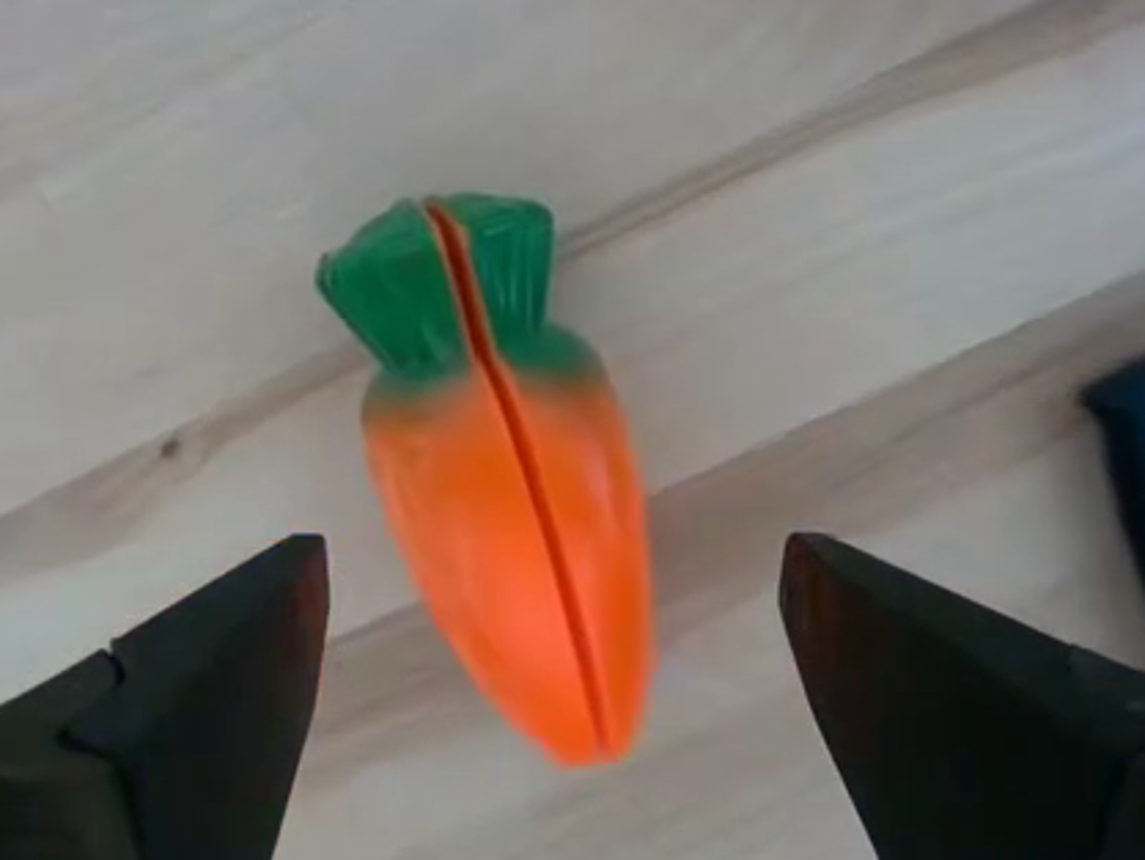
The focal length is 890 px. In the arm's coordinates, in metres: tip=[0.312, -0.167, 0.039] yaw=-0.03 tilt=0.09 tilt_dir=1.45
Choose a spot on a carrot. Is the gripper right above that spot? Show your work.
Carrot: pixel (492, 419)
Spot straight below the gripper: (558, 542)
Error right in the picture ≈ -0.010 m
Error up in the picture ≈ 0.018 m
Picture right, in the arm's axes = (cos(yaw), sin(yaw)) = (cos(-0.03), sin(-0.03)) = (1.000, -0.030)
Picture up, in the arm's axes = (-sin(yaw), cos(yaw)) = (0.030, 1.000)
Move = error right * picture right + error up * picture up = -0.010 * (1.000, -0.030) + 0.018 * (0.030, 1.000) = (-0.009, 0.018) m
Goal = tip + move = (0.312, -0.167) + (-0.009, 0.018) = (0.303, -0.149) m
Distance to move = sqrt((-0.009)^2 + 0.018^2) = 0.02012 m
Lined up (within 0.02 m)? 0.02012 >= 0.02, so no
